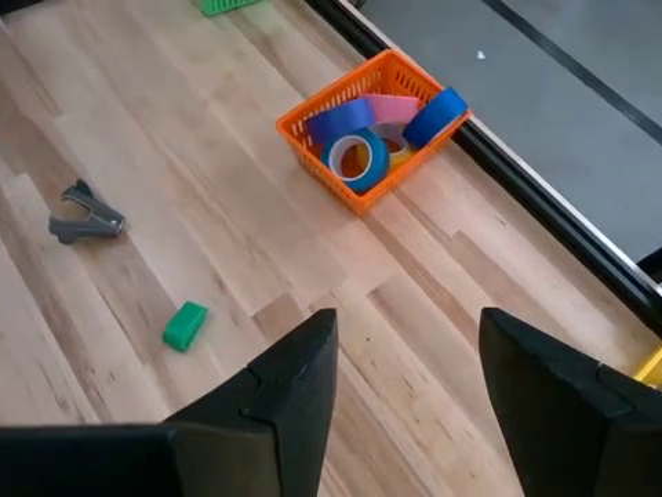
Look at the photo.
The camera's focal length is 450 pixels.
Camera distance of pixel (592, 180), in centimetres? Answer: 147.1
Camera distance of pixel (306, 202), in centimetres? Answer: 43.6
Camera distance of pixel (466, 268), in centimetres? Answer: 40.6
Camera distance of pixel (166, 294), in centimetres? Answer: 39.5
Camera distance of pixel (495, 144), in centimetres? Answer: 44.8
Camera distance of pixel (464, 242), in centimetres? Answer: 41.8
